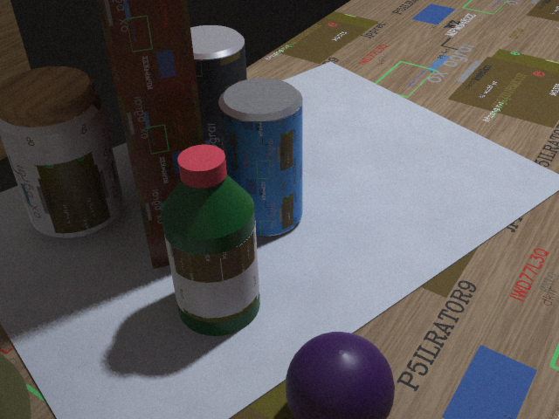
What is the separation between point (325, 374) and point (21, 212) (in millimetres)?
355

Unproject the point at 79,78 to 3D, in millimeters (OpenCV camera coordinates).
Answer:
(-160, -105, 500)

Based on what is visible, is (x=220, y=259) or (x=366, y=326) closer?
(x=220, y=259)

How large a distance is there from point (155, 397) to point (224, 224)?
127 millimetres

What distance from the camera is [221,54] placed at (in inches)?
22.68

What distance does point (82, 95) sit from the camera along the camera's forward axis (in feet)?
1.575

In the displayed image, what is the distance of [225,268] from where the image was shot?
1.361ft

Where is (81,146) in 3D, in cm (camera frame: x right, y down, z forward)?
(-15.6, -5.0, 49.1)

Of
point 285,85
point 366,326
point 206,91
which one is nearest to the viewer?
point 366,326

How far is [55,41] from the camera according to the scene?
312.1 centimetres

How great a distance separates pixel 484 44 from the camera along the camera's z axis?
835 mm

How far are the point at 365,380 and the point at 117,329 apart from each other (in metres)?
0.202

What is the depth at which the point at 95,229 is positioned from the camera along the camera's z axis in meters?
0.540

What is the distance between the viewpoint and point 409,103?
28.07 inches

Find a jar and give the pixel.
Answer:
(60, 151)

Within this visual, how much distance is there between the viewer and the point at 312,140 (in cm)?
65.6

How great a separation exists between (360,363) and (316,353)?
2.6 cm

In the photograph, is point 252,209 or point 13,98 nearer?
point 252,209

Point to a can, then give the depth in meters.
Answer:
[265,149], 0.478 meters
